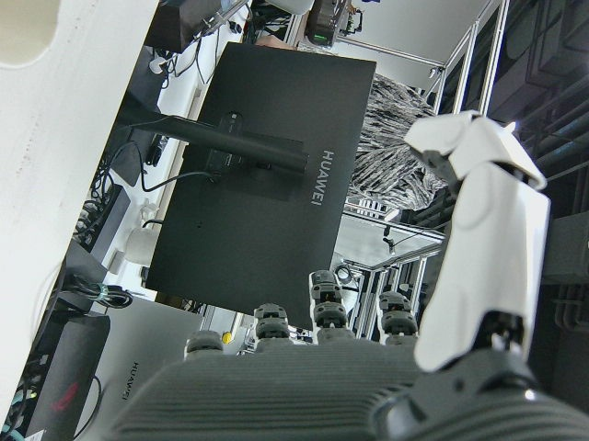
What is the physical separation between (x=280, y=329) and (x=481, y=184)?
118 mm

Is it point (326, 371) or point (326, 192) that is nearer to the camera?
point (326, 371)

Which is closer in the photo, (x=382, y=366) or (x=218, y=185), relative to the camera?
(x=382, y=366)

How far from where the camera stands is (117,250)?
0.85 metres

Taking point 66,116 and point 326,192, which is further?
point 326,192

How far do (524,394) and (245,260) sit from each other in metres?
0.67

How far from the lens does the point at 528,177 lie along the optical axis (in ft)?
0.34

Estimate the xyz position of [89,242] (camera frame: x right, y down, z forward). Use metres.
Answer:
(-0.342, 0.030, 0.708)

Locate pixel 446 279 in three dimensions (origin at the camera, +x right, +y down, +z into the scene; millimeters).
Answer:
(36, 13, 102)

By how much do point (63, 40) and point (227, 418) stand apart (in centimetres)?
45.8

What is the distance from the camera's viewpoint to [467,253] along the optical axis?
0.10 metres

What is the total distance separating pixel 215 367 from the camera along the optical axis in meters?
0.11

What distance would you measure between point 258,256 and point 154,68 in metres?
0.36

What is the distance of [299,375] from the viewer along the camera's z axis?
10.7 cm

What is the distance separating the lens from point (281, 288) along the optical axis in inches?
28.42

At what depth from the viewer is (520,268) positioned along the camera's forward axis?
0.10 m

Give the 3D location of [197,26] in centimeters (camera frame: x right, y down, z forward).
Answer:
(-17.8, -35.9, 77.3)

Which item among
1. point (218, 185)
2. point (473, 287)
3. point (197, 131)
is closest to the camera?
point (473, 287)

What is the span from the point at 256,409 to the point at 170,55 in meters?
0.80

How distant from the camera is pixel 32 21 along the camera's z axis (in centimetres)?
24.1

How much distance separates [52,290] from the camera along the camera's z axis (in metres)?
0.53

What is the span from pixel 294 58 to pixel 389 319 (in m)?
0.75

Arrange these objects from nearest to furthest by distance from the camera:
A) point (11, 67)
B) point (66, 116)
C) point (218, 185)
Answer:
point (11, 67)
point (66, 116)
point (218, 185)
